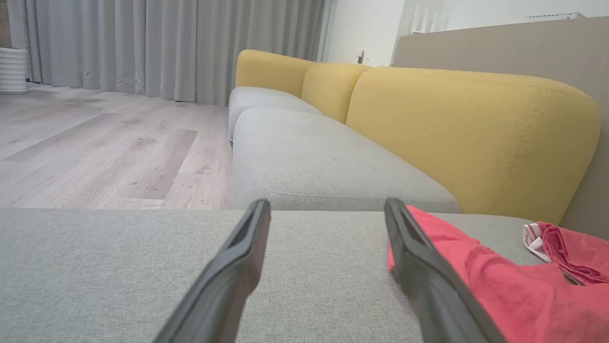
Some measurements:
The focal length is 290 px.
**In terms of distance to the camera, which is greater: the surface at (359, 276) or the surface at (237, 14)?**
the surface at (237, 14)

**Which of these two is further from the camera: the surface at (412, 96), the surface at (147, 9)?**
the surface at (147, 9)

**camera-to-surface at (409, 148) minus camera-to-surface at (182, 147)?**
-737 mm

